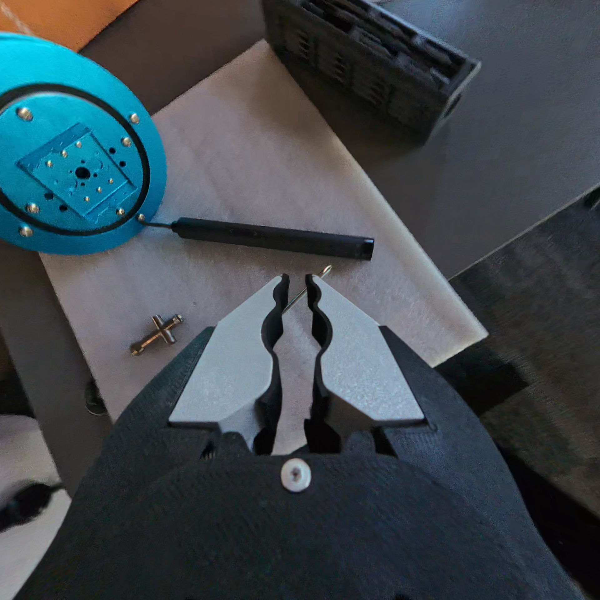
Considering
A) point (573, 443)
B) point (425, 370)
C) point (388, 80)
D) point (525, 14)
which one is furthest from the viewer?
point (573, 443)

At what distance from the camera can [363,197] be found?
0.199 meters

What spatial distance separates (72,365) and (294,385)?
7.75 inches

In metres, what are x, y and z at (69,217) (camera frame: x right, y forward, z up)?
(-0.158, 0.172, 0.057)

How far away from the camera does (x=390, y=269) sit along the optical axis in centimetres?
18.9

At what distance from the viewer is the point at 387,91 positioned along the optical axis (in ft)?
0.603

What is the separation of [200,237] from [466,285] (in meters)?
0.921

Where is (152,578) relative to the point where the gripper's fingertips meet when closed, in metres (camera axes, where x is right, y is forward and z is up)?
(-0.021, -0.115, -0.056)

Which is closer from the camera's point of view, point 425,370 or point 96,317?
point 425,370

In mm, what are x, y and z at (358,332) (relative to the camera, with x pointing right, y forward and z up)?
(22, 93, -12)

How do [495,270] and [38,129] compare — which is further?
[495,270]

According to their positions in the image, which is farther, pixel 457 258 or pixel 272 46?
pixel 272 46

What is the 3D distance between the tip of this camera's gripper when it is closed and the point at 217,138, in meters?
0.163

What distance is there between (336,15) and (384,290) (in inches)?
7.93

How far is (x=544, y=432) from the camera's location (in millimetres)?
774

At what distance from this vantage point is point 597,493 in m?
0.735

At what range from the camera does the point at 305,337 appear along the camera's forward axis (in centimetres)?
19.2

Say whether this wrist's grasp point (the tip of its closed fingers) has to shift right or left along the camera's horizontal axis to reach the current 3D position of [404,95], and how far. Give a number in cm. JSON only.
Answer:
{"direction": "right", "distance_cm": 7.6}

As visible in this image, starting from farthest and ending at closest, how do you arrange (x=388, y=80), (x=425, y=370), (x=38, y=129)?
(x=388, y=80) > (x=38, y=129) > (x=425, y=370)

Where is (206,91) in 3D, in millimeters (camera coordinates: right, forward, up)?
(-85, 230, 191)

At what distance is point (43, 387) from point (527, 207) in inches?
16.52

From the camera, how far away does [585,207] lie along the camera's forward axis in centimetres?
82.8

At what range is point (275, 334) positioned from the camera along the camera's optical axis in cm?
10.8

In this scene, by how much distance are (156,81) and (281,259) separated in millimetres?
219

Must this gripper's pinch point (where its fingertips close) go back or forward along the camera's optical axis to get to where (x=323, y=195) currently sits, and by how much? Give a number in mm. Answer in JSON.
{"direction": "forward", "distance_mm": 50}

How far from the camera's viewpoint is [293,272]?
19.9 centimetres

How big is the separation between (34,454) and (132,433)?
1.203 ft
